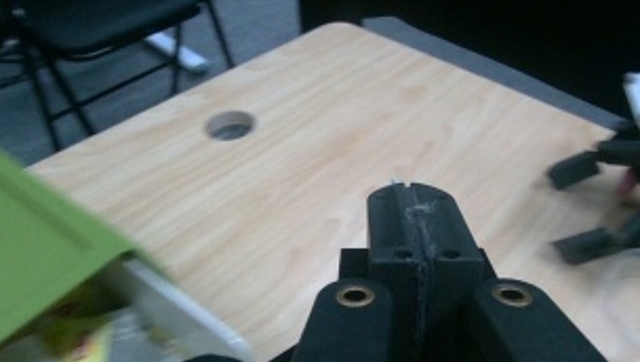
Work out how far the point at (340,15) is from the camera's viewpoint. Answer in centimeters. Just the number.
152.1
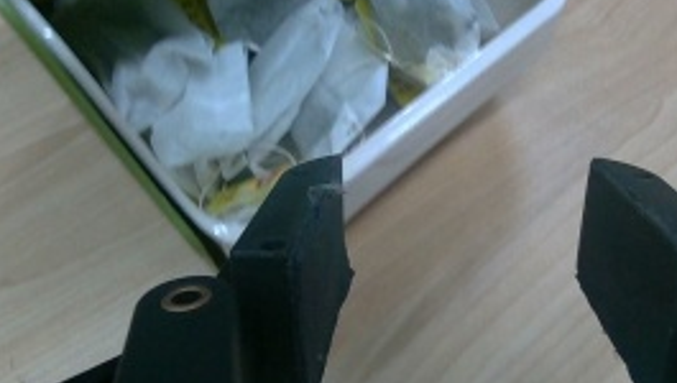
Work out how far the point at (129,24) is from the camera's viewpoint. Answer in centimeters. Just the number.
17.0
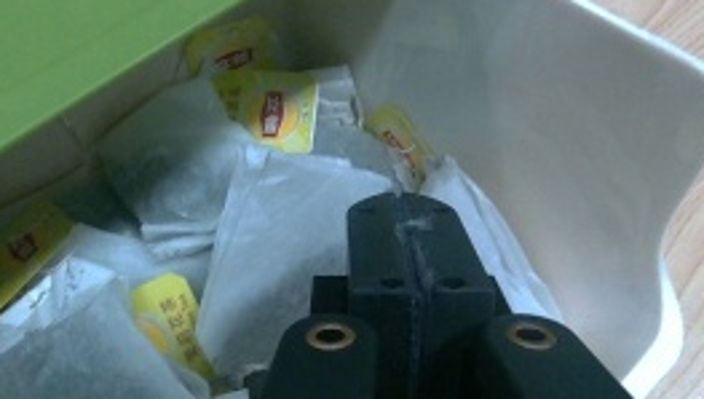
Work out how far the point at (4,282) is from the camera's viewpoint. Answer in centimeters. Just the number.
13.4
